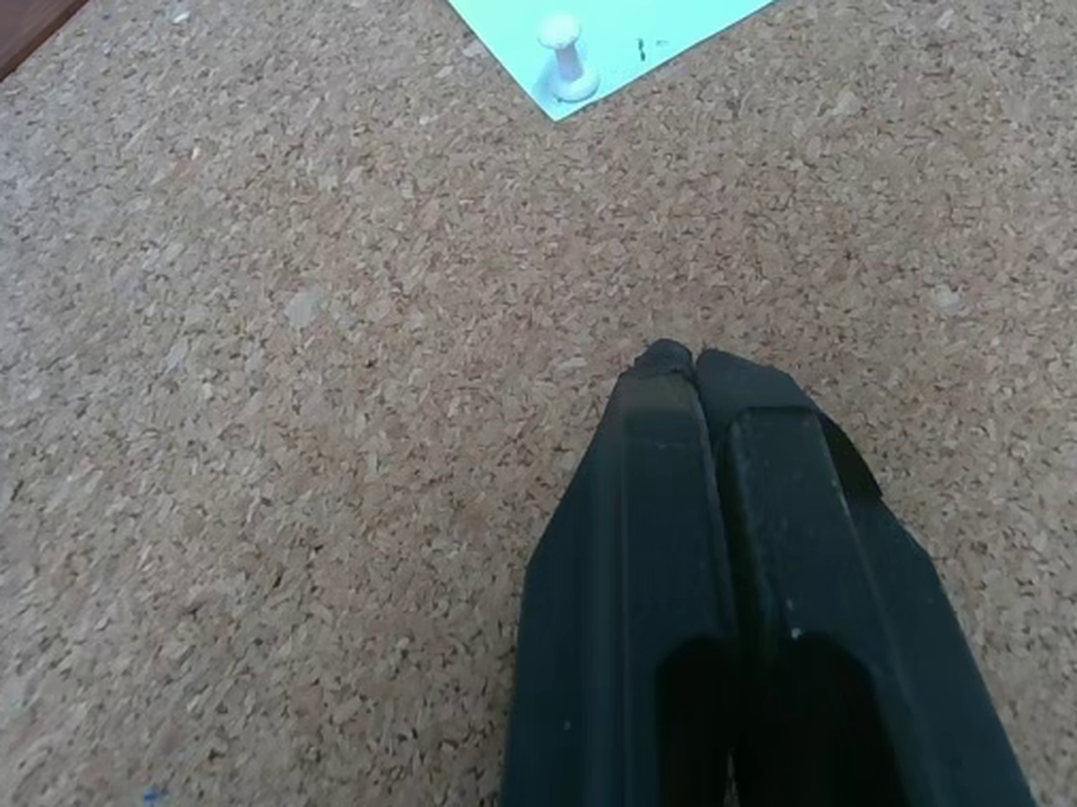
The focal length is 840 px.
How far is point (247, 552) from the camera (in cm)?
10.0
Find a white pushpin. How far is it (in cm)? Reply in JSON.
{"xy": [571, 75], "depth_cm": 13.0}
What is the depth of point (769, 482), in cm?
6.8
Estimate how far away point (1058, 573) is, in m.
0.091
